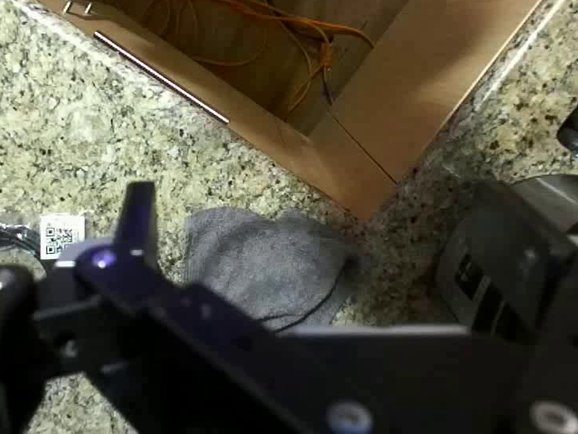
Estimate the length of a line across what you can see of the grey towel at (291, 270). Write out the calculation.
True size ≈ 19.5 cm
Edges: (187, 265), (352, 273)
Size in the image = sqrt((352 - 187)^2 + (273 - 265)^2) = 165 px
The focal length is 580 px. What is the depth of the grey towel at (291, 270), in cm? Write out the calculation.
Depth = focal length * true size / size in the image = 580 * 19.5 / 165 = 68.5 cm
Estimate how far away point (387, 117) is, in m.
0.956
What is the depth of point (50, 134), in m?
0.670
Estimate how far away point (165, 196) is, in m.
0.678
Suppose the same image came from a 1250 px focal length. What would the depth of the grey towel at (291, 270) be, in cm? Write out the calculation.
Depth = focal length * true size / size in the image = 1250 * 19.5 / 165 = 147.7 cm
